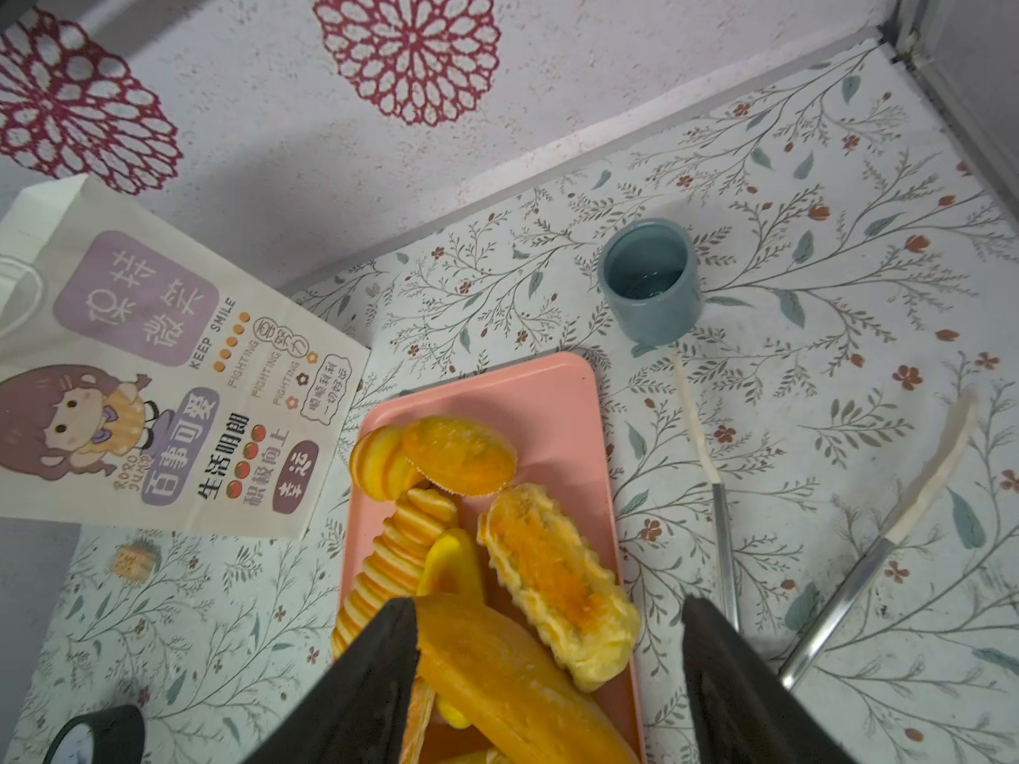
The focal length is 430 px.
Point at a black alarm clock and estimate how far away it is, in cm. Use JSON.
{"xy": [100, 739], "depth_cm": 41.8}
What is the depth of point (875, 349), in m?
0.320
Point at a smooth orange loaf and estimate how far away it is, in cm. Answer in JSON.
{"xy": [487, 664], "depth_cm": 26.0}
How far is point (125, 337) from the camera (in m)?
0.319
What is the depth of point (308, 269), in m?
0.655
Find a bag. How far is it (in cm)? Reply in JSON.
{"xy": [156, 404], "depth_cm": 33.8}
